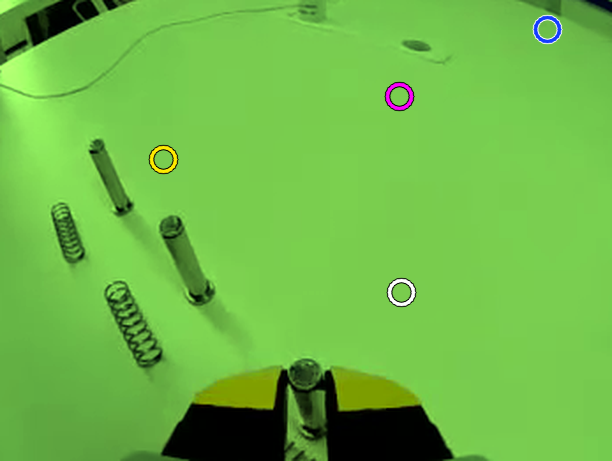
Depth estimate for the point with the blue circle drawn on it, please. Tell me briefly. Roughly 54.8 cm.
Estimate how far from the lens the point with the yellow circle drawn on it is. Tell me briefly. Roughly 28.0 cm from the viewpoint.
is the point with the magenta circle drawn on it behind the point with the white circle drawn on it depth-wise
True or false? true
